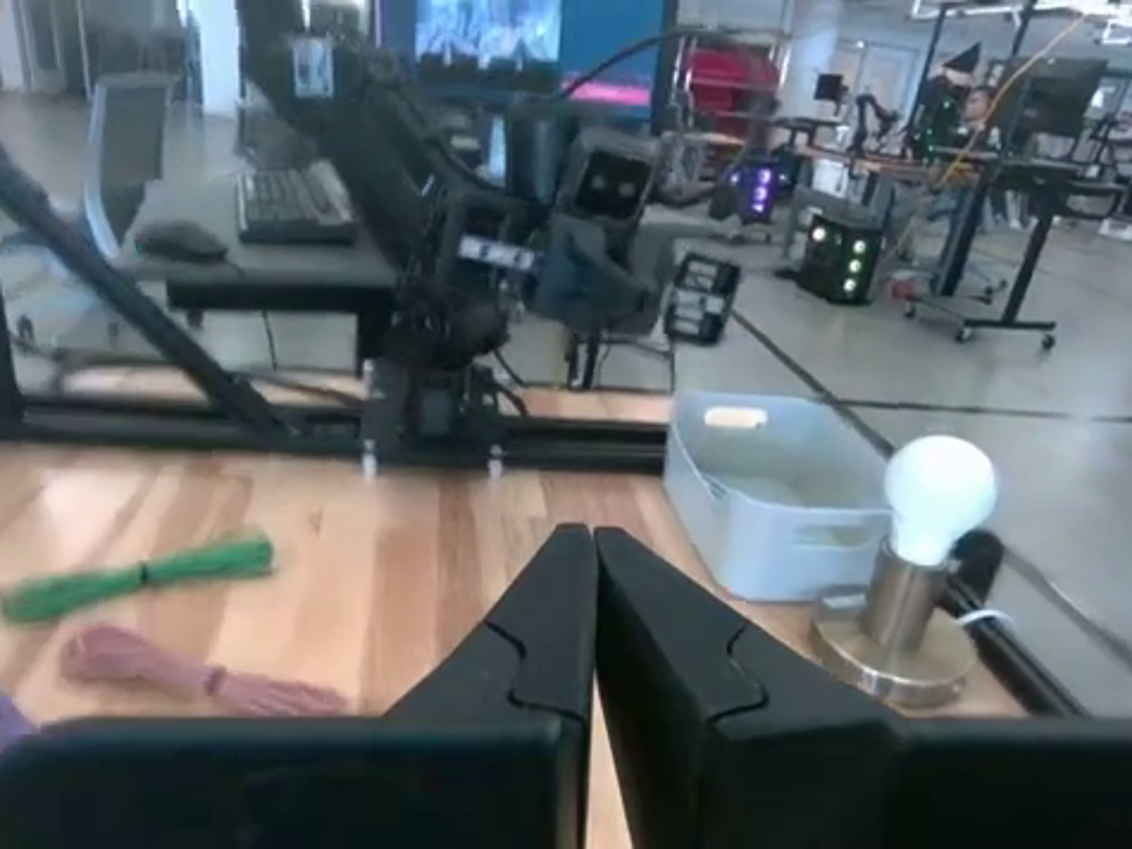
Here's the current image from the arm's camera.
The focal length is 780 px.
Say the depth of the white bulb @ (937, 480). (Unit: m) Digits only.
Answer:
0.442
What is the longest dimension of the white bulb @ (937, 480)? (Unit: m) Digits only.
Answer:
0.077
